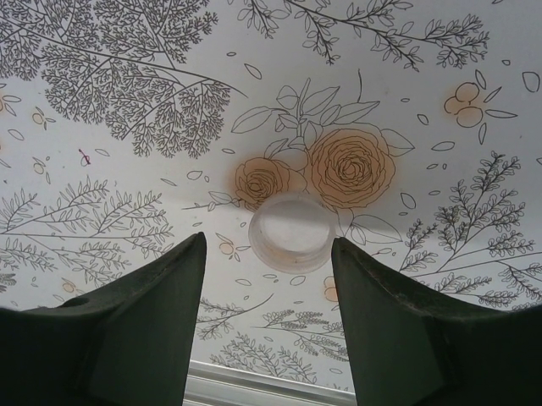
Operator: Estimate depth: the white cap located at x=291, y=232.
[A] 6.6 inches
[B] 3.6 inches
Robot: A
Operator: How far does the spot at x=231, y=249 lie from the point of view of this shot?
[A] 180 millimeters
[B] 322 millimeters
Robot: A
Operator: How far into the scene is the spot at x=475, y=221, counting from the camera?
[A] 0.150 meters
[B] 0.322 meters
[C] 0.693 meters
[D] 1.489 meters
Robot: A
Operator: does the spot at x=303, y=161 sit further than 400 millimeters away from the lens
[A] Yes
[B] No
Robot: B
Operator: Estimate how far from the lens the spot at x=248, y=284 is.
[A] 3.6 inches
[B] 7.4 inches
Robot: B
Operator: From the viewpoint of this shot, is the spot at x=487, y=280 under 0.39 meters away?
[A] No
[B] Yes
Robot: B
